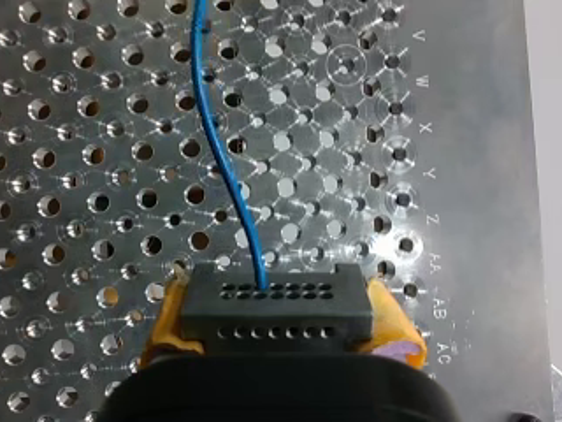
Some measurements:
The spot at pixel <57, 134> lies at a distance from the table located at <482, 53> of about 18.6 centimeters.
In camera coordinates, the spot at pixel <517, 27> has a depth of 24.0 centimeters.
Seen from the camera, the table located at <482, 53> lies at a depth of 23.8 centimeters.
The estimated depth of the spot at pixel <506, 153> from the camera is 23.9 centimeters.
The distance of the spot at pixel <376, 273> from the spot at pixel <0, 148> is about 16.7 centimeters.
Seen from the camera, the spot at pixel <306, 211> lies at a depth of 22.9 centimeters.
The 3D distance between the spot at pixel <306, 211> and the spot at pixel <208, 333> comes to 12.3 centimeters.
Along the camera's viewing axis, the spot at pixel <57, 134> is 21.9 centimeters out.
